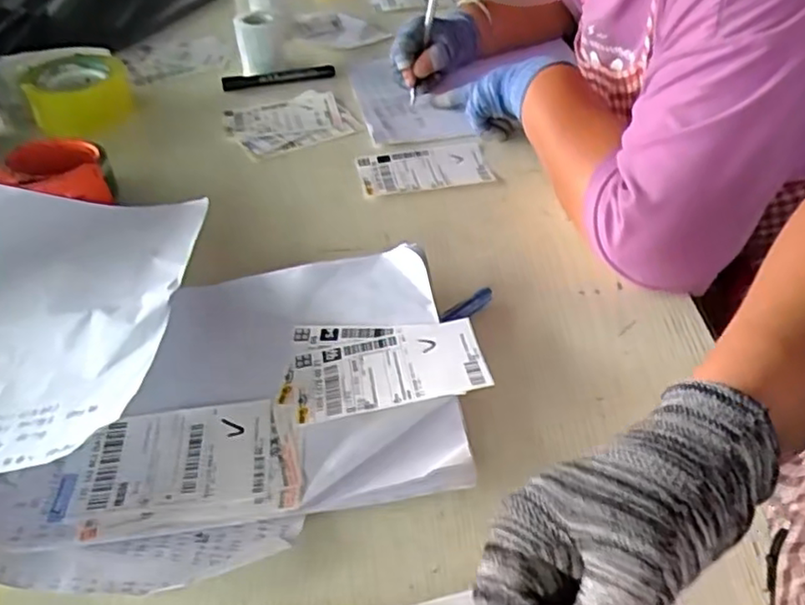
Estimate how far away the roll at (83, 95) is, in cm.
72.0
